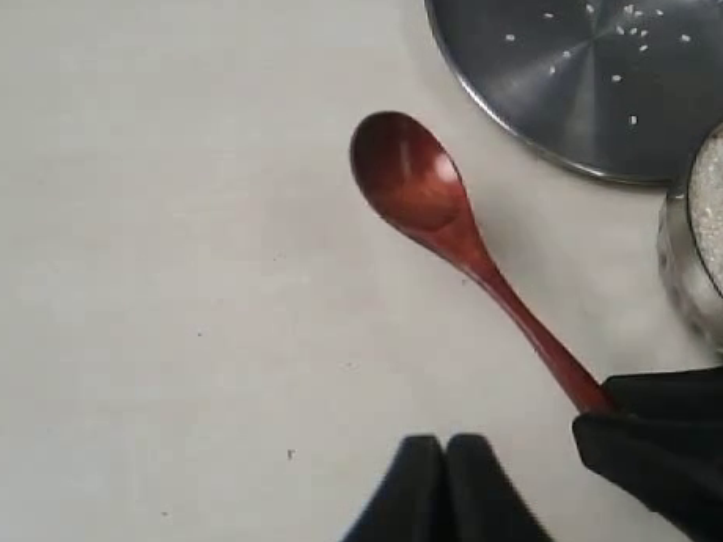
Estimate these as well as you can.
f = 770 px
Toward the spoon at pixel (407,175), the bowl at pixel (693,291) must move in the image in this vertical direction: up.
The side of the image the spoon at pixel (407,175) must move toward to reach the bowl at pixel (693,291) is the right.
